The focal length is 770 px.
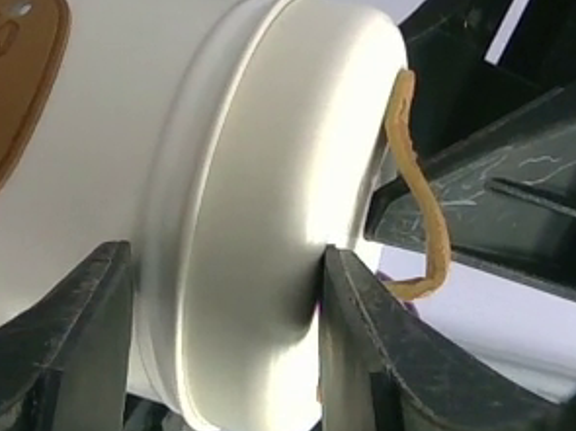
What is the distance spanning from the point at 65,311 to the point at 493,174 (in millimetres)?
140

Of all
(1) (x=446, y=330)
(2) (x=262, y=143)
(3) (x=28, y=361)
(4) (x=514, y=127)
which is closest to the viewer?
(3) (x=28, y=361)

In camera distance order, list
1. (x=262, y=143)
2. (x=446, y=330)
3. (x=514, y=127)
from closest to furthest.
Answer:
(x=262, y=143), (x=514, y=127), (x=446, y=330)

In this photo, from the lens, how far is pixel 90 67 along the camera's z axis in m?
0.153

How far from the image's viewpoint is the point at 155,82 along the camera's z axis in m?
0.148

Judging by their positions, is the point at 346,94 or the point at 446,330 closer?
the point at 346,94

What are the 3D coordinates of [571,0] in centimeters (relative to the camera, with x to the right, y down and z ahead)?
(9.3, -7.1, 25.6)

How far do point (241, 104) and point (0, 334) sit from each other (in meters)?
0.068

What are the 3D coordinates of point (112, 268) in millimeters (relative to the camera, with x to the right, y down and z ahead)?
(-29, 9, 124)

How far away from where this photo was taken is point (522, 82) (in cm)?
25.2

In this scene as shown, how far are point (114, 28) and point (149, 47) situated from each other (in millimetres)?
11

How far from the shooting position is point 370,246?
19.5 centimetres

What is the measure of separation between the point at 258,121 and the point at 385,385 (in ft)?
0.234

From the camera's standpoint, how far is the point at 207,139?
0.460 feet

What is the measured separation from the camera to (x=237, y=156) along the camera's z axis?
0.460 ft

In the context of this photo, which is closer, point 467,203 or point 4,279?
point 4,279

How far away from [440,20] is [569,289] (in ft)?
0.307

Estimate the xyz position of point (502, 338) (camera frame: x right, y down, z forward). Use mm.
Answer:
(217, 125, 811)

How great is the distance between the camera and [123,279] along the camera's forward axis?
0.388 feet

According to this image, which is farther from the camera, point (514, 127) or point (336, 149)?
point (514, 127)

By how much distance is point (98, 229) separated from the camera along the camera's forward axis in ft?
0.476

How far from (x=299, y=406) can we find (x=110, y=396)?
0.020 metres

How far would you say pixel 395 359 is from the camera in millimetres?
92
